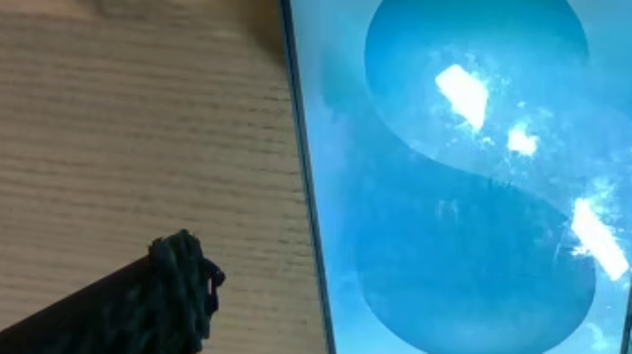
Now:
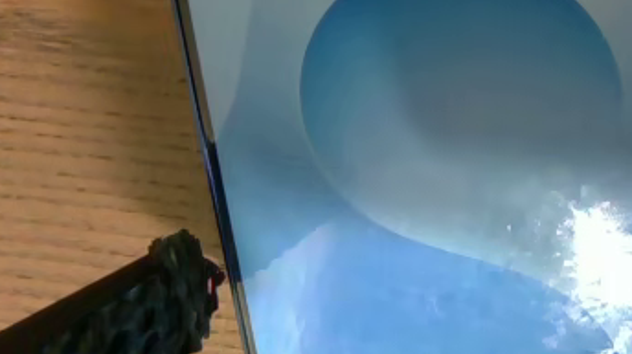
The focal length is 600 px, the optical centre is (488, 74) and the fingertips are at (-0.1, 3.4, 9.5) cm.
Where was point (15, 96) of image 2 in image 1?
[151, 59]
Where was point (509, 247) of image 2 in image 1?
[510, 168]
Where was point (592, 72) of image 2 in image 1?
[568, 40]
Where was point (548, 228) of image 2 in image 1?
[539, 154]
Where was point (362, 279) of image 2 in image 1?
[402, 191]
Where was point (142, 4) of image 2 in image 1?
out of view
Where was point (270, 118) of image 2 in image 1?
[344, 73]
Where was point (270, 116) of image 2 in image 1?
[344, 71]
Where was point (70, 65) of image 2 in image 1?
[194, 36]
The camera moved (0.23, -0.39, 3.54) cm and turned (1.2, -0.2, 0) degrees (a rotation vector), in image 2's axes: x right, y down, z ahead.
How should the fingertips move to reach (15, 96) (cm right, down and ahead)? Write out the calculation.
Match in image 1: (151, 59)
Lens distortion: small
Without the rotation = (151, 59) rotated by (-1.2, 0.2, 0) degrees = (154, 72)
Disparity in x = 154 − 15 = 139 px
Pixels from centre = 154 − 488 = -334 px
Depth = (focal length × move right − pixels from centre × move ahead) / disparity = (600 × 0.23 − (-334) × 3.54) / 139 = (138 − (-1182.36)) / 139 = 1320.36 / 139 = 9.5 cm
Right of the camera = (x − centre x) × depth / focal length = (15 − 488) × 9.5 / 600 = -7.5 cm
Down from the camera = (y − centre y) × depth / focal length = (96 − 74) × 9.5 / 600 = 0.3 cm
Offset = (right, down, depth) − fingertips = (-7.5, 0.3, 9.5) − (-0.1, 3.4, 9.5) = (-7.4, -3.1, 0.0) cm
Between the fingers? no
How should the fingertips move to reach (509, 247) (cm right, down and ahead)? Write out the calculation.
Match in image 1: (510, 168)
Lens distortion: small
Without the rotation = (510, 168) rotated by (-1.2, 0.2, 0) degrees = (512, 181)
Disparity in y = 181 − 247 = -66 px
Pixels from centre = 181 − 74 = 107 px
Depth = (focal length × move down − pixels from centre × move ahead) / disparity = (600 × (-0.39) − 107 × 3.54) / (-66) = (-234 − 378.78) / (-66) = -612.78 / (-66) = 9.3 cm
Right of the camera = (x − centre x) × depth / focal length = (509 − 488) × 9.3 / 600 = 0.3 cm
Down from the camera = (y − centre y) × depth / focal length = (247 − 74) × 9.3 / 600 = 2.7 cm
Offset = (right, down, depth) − fingertips = (0.3, 2.7, 9.3) − (-0.1, 3.4, 9.5) = (0.4, -0.7, -0.2) cm
Between the fingers? yes
